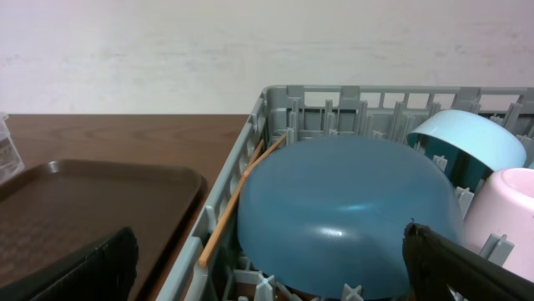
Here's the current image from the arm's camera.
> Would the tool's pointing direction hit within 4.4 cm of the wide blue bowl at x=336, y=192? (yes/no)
no
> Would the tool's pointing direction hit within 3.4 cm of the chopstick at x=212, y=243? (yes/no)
no
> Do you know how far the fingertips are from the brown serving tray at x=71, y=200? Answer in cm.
40.1
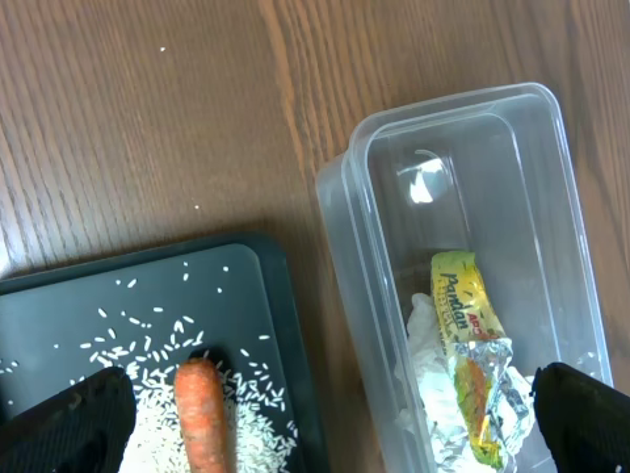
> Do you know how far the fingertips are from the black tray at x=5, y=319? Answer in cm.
23.5
